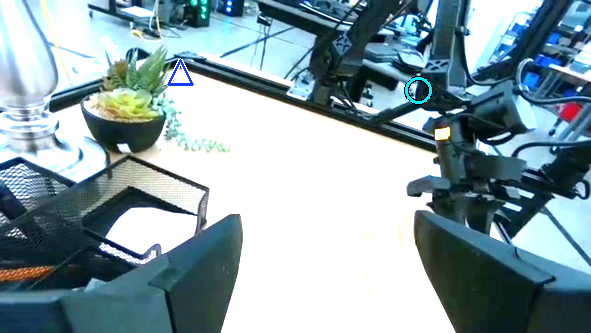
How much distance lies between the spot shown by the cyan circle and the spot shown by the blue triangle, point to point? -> roughly 0.542 m
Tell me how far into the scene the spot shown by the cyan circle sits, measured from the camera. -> roughly 0.482 m
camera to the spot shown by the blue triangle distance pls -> roughly 0.715 m
